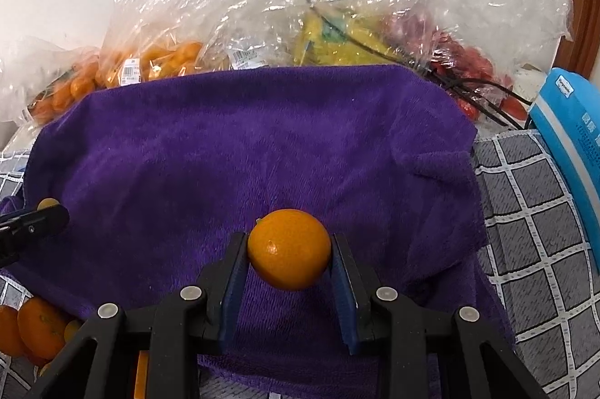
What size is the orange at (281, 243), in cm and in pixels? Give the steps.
Real size ≈ 3.2 cm
Endpoints: (256, 225), (322, 272)
Size in pixels = √((322 - 256)² + (272 - 225)²) = 81 px
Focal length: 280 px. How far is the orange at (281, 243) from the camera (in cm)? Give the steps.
Depth = focal length × real size / size in pixels = 280 × 3.2 / 81 = 11.1 cm
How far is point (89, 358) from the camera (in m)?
0.045
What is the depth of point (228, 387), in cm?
10.2
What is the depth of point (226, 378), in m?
0.104
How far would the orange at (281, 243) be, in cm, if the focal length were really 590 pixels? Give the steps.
Depth = focal length × real size / size in pixels = 590 × 3.2 / 81 = 23.3 cm
